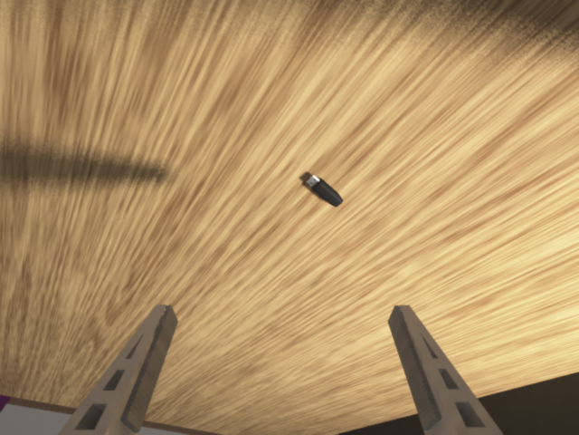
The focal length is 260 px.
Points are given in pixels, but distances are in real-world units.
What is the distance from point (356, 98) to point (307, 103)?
0.101 feet

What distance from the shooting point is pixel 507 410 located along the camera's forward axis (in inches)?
18.30

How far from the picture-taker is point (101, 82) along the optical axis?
158mm

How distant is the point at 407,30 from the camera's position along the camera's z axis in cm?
13.9

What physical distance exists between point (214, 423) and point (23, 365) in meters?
0.43

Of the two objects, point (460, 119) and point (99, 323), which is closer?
point (460, 119)

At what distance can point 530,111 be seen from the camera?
0.17 metres

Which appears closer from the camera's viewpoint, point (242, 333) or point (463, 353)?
point (242, 333)

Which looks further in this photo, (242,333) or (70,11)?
(242,333)

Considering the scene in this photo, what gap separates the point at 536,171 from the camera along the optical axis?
0.19m

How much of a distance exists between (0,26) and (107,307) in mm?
286

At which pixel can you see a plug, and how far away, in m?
(325, 190), 0.196 m

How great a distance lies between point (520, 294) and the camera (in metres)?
0.29

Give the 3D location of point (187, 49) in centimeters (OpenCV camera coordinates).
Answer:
(-5.7, -9.4, 14.7)

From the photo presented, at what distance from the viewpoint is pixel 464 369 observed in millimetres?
421

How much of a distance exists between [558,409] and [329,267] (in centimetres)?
48.8

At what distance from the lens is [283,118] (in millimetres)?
170

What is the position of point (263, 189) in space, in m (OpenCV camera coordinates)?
(-0.020, -0.022, 0.206)
